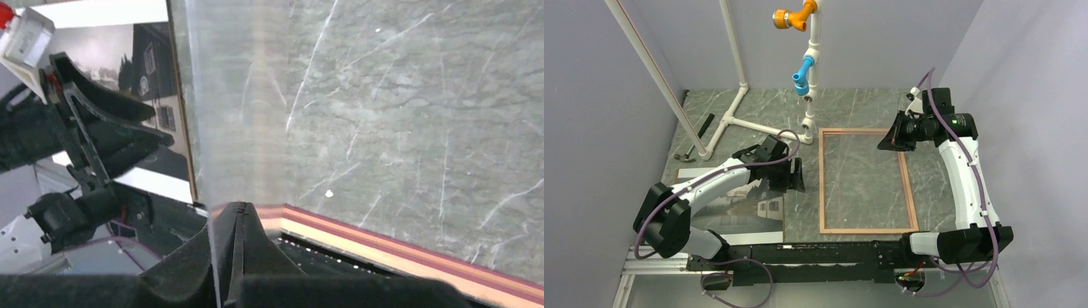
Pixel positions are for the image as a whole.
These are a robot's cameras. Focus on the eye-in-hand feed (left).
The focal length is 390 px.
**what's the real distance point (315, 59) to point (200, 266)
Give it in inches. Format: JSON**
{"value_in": 13.7}

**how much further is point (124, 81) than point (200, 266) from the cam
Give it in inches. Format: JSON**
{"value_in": 19.4}

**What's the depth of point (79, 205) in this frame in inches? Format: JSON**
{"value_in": 24.4}

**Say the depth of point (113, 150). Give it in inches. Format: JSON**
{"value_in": 14.7}

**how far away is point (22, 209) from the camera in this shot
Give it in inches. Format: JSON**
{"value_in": 33.0}

